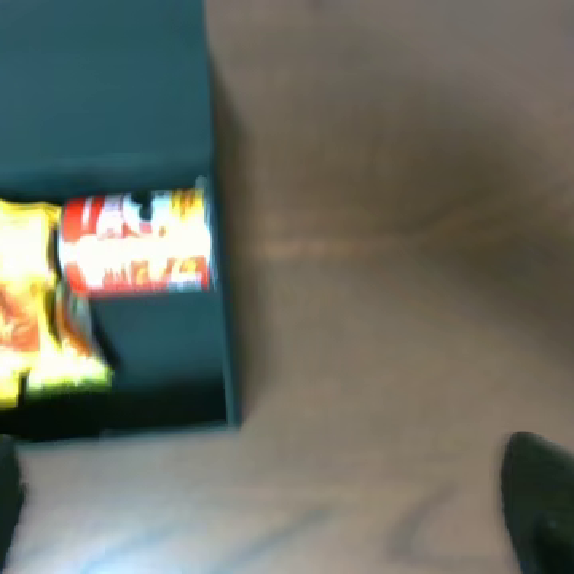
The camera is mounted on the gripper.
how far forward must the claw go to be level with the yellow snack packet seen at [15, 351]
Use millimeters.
212 millimeters
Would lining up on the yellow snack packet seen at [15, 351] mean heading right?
no
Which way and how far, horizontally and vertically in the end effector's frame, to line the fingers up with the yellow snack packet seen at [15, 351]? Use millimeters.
left 156 millimeters, down 106 millimeters
